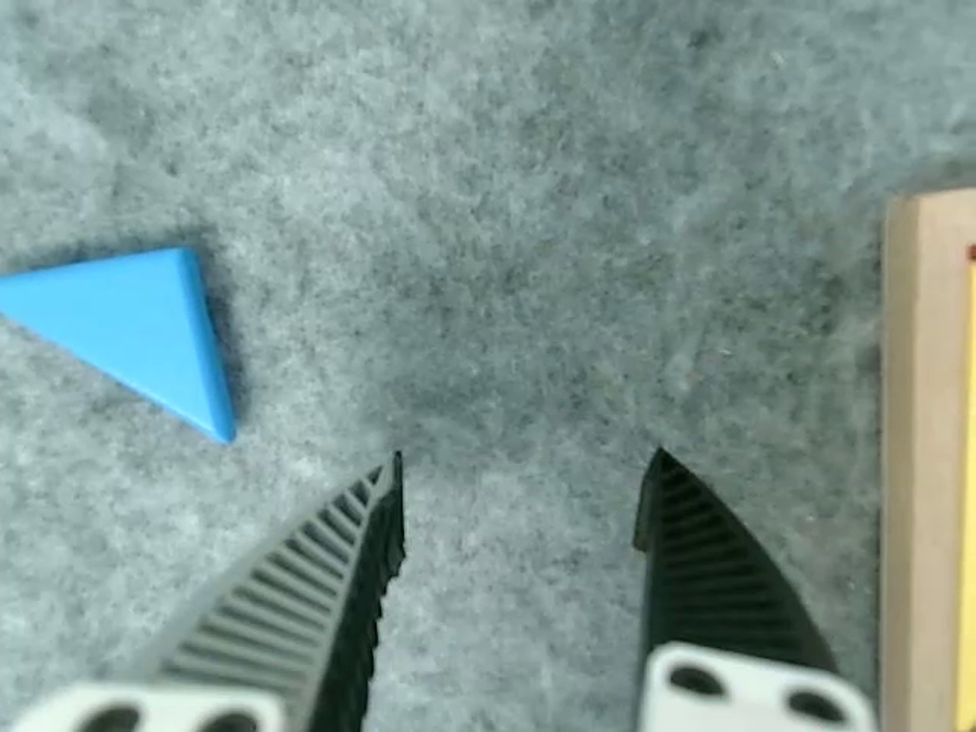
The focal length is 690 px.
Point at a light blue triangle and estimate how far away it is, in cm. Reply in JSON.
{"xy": [139, 328], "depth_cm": 11.2}
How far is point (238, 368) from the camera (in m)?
0.119
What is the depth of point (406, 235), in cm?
11.5
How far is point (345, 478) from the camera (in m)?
0.124
